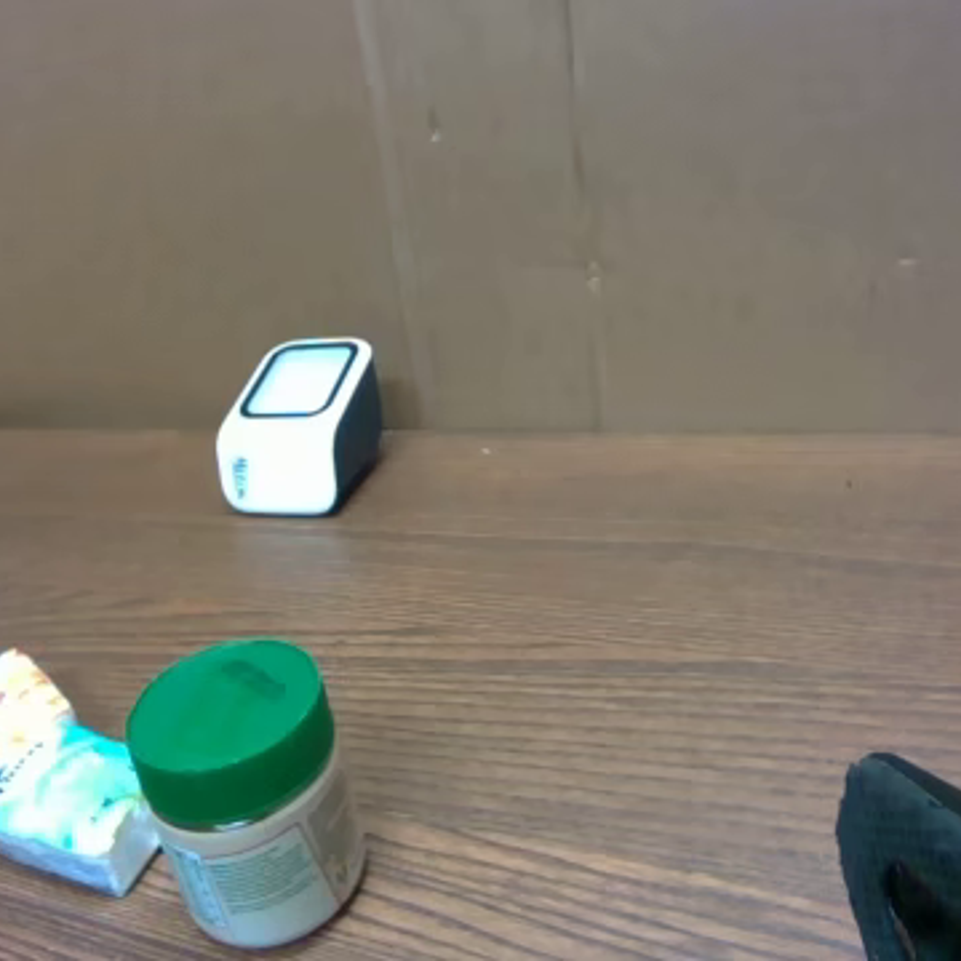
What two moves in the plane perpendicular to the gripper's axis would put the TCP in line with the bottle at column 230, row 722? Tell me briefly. Go 63 mm left and 114 mm down.
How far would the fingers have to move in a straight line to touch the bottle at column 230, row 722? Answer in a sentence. The distance separating the bottle from the fingertips is 196 mm.
